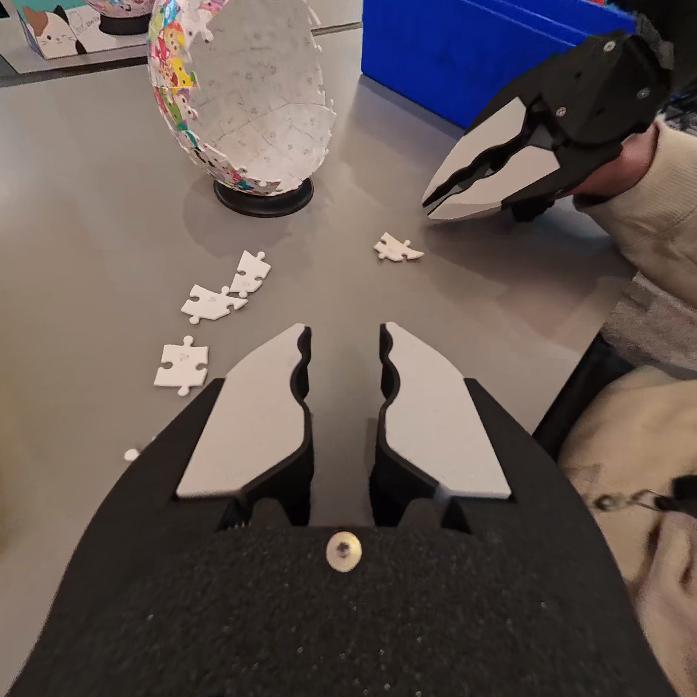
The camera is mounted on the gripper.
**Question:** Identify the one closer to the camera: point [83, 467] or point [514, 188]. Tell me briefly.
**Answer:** For point [83, 467] versus point [514, 188], closer to the camera is point [83, 467].

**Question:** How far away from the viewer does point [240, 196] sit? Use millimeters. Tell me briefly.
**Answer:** In this image, the depth of point [240, 196] is roughly 254 mm.

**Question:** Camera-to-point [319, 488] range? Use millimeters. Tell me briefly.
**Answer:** From the lens, point [319, 488] is about 160 mm away.

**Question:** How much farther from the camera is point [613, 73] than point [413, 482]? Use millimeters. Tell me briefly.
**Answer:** Seen from the camera, point [613, 73] lies further off than point [413, 482] by about 122 mm.

